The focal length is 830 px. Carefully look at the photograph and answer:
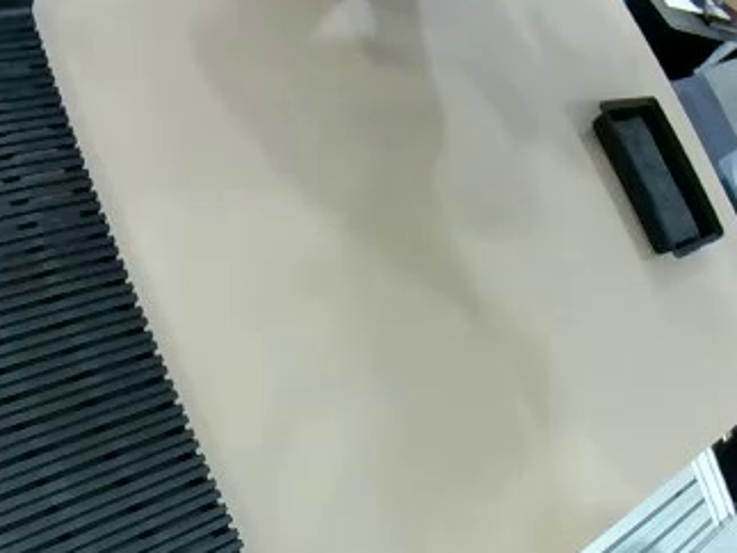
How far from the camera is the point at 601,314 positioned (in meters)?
0.777

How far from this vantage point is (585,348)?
0.743 metres

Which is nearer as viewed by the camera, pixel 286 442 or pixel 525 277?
pixel 286 442

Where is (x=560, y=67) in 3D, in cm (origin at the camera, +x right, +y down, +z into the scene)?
(21.6, -24.1, 91.0)

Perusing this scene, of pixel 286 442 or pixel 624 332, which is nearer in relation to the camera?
pixel 286 442

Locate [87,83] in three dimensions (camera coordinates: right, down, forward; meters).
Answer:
(-0.193, -0.137, 0.545)

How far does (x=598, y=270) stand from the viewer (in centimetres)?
80.0

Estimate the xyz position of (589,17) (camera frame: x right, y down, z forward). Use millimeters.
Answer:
(281, -339, 1011)

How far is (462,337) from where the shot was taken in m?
0.656

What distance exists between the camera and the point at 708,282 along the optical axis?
93.1 centimetres

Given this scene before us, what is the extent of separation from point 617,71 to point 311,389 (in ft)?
2.144

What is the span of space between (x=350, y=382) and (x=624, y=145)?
0.477 meters

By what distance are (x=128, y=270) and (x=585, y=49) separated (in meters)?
0.672

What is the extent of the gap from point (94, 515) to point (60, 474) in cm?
2.9

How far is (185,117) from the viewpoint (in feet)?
1.906

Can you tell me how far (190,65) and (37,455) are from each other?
32.2cm

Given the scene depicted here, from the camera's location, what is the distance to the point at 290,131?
0.634 metres

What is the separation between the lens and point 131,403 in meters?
0.452

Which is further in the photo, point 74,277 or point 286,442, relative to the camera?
point 286,442

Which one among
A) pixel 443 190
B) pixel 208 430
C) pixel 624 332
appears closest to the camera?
pixel 208 430

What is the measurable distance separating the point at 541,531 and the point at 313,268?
274mm

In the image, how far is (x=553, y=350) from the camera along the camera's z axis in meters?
0.715

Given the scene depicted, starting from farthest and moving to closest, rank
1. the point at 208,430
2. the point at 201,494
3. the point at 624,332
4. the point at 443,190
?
the point at 624,332 → the point at 443,190 → the point at 208,430 → the point at 201,494
